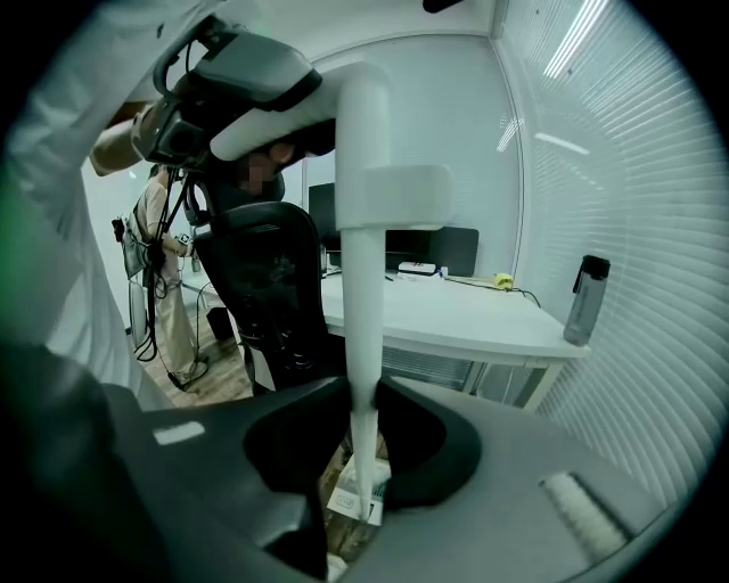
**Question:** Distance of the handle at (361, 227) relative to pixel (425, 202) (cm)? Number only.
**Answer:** 2.8

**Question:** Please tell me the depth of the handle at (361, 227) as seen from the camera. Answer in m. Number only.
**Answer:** 0.071

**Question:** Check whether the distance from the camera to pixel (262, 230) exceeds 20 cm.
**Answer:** yes

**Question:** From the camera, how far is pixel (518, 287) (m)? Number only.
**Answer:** 0.691

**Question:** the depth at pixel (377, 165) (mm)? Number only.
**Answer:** 63

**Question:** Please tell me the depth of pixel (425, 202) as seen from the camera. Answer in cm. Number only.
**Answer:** 5.8

